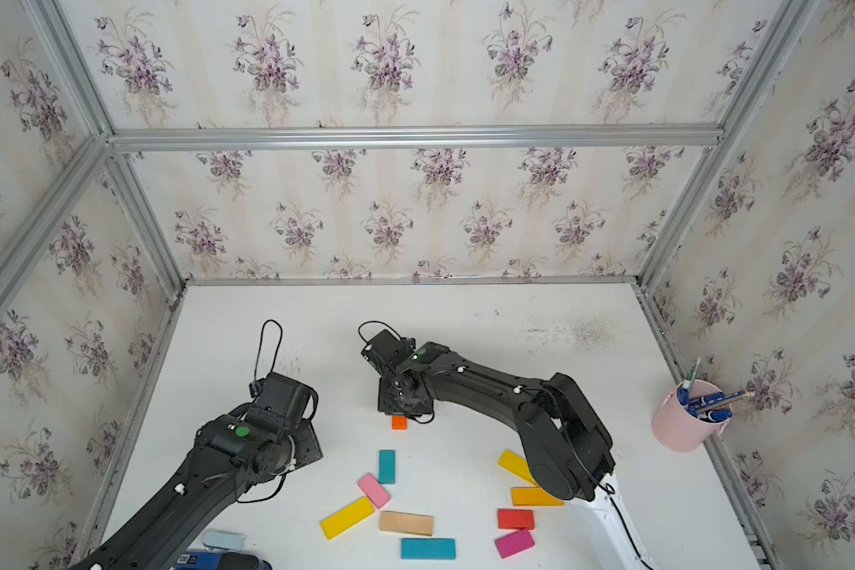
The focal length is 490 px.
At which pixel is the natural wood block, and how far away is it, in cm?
(398, 523), 85.6 cm
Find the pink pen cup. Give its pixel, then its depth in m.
(674, 428), 0.893 m
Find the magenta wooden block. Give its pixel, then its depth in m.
(514, 541), 0.835 m
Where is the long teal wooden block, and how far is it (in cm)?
(410, 548), 82.4 cm
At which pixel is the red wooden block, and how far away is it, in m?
(522, 518), 0.855 m
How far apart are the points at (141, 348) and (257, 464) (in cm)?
69.9
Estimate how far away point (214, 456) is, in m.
0.539
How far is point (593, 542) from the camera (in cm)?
63.3
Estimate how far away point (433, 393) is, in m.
0.720
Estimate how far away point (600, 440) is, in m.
0.599
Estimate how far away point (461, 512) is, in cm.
86.9
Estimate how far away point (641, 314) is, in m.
1.181
